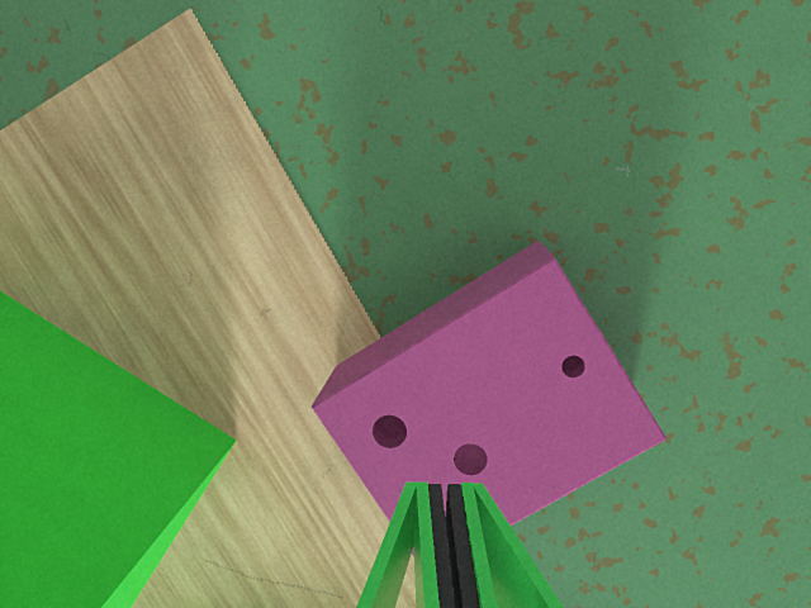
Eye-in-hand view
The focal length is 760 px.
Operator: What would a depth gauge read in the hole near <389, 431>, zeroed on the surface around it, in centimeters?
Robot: 0.7
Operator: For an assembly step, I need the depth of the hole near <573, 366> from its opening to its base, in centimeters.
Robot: 0.6
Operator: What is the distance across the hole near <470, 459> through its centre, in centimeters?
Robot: 0.8
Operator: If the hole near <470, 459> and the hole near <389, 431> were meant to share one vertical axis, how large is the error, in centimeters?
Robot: 1.9
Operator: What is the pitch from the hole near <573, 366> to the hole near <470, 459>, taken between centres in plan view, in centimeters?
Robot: 3.1
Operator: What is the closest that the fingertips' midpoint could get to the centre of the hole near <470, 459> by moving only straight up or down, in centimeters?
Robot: 1.5
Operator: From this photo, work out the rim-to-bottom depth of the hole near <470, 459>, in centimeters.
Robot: 0.4
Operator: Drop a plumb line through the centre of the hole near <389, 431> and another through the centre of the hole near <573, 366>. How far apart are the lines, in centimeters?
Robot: 4.3
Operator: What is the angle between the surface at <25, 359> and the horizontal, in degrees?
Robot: 90
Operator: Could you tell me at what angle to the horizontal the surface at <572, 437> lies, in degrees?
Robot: 0
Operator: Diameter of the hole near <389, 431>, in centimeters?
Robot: 0.8
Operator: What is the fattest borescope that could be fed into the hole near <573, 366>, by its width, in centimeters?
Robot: 0.5
